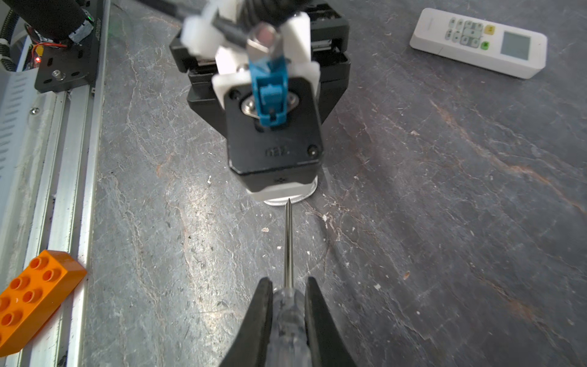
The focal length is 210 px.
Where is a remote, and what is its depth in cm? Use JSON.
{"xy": [494, 46], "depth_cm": 22.4}
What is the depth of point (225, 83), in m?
0.071
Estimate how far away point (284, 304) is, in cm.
7.6
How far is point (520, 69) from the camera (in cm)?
21.7
